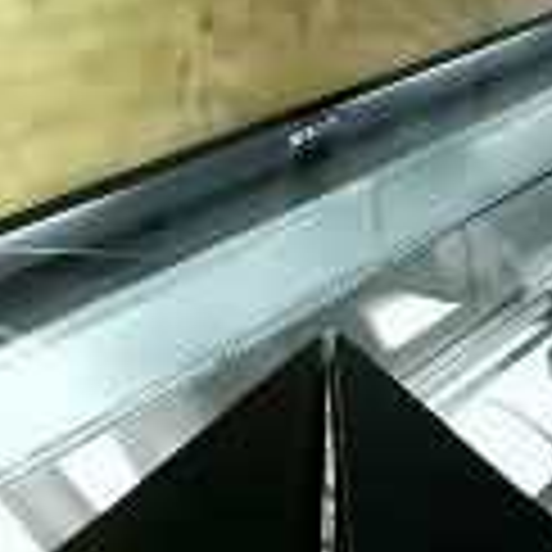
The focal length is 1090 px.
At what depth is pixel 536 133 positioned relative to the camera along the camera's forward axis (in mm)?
488

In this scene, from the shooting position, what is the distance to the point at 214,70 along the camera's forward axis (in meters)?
0.357

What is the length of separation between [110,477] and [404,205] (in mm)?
159

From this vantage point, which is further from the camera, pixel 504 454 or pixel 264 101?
pixel 504 454

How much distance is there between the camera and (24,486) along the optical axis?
330mm

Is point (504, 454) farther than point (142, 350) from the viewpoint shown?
Yes

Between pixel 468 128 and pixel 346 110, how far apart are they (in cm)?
7.1

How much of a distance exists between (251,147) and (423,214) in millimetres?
95

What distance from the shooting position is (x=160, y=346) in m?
0.354

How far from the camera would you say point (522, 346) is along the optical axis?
487mm

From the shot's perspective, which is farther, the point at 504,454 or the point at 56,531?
the point at 504,454

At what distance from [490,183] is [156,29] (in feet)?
0.629

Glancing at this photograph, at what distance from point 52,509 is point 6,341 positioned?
5.7cm

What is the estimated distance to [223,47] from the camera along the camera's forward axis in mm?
358

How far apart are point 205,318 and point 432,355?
139 mm

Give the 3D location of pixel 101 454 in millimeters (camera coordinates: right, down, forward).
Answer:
(-54, 56, 346)

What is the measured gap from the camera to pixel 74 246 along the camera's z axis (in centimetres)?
32.9

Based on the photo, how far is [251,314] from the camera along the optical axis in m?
0.380

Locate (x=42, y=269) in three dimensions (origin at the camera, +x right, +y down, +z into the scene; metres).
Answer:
(-0.068, -0.002, 0.322)

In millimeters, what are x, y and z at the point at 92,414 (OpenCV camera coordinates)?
(-56, 42, 340)

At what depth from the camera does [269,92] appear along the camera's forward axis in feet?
1.240
